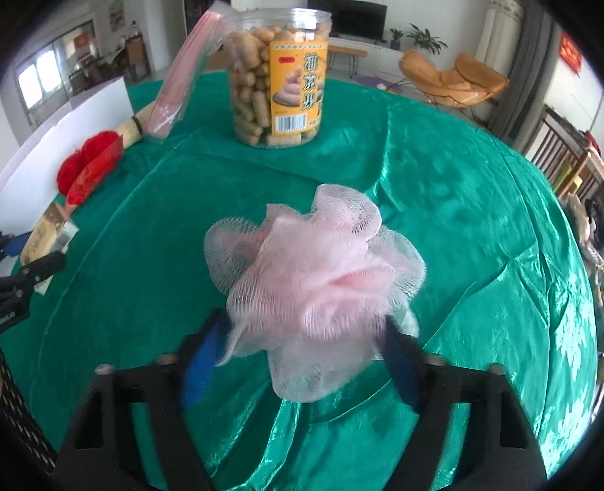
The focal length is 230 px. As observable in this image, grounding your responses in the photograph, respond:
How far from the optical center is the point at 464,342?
0.128 m

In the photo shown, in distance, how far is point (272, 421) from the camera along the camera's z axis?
0.104 m

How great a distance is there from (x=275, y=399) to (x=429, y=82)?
1.779m

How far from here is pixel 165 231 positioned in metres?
0.173

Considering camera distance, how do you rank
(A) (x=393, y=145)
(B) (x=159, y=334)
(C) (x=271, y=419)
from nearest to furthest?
(C) (x=271, y=419), (B) (x=159, y=334), (A) (x=393, y=145)

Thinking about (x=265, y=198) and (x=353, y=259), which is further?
(x=265, y=198)

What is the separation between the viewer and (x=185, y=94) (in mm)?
206

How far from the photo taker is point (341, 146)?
23.8 centimetres

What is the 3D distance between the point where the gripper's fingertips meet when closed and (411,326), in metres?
0.073

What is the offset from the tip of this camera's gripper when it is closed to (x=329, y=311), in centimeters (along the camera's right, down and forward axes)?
(1.3, -0.8, -2.3)

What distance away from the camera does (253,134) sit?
22.2 cm

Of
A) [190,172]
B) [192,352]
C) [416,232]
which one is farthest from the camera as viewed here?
[190,172]

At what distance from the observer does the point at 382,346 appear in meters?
0.100

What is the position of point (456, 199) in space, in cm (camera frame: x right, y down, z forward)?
(16.9, -5.4, 20.4)

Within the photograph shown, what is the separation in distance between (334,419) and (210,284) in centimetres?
11.8

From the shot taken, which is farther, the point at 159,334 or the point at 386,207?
the point at 386,207

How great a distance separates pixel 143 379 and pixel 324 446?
0.103 meters

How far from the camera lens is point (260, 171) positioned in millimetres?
211

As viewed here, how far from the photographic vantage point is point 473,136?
0.303 m

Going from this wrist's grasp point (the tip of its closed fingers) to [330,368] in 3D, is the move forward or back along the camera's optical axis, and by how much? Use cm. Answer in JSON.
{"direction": "back", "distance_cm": 2.3}

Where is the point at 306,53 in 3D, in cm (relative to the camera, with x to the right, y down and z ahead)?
(0.7, -17.4, 15.2)

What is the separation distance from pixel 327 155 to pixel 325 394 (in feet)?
0.703

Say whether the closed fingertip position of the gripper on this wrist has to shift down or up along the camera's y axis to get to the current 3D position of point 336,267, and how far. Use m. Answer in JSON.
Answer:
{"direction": "up", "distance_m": 0.028}

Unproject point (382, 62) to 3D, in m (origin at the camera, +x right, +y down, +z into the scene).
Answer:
(0.865, -1.932, 1.704)

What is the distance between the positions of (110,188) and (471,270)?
1.279ft

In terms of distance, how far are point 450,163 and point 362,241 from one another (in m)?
0.224

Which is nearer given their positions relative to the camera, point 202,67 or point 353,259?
point 353,259
